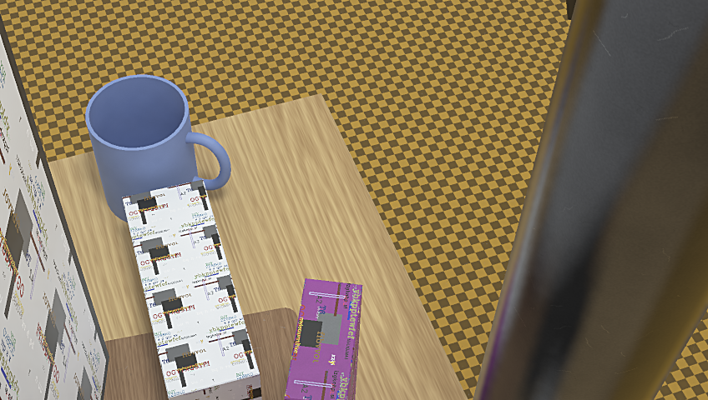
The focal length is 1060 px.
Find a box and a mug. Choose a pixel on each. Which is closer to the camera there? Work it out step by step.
Box: pixel (191, 296), depth: about 83.7 cm
Mug: pixel (144, 124), depth: about 97.5 cm
Depths: 83.7 < 97.5
Answer: box
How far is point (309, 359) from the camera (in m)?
0.69
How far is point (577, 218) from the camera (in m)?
0.33
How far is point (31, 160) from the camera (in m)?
0.53
